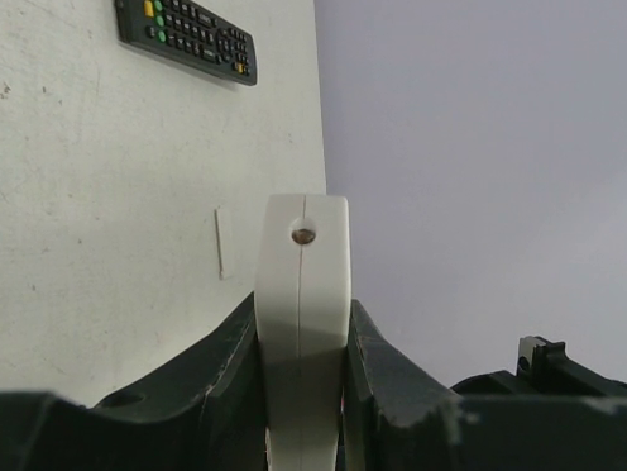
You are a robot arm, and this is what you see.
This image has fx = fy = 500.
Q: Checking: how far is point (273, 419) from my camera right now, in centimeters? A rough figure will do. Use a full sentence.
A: From the lens, point (273, 419) is about 12 centimeters away.
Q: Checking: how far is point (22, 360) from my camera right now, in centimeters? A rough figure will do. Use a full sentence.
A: From the lens, point (22, 360) is about 23 centimeters away.
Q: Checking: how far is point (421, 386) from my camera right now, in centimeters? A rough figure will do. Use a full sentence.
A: From the lens, point (421, 386) is about 8 centimeters away.
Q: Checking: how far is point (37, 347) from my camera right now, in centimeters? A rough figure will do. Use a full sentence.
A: From the lens, point (37, 347) is about 24 centimeters away.
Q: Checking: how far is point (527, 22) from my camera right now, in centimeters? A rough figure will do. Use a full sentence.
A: From the lens, point (527, 22) is about 76 centimeters away.
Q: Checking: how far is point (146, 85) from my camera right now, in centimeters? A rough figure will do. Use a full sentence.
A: From the lens, point (146, 85) is about 34 centimeters away.
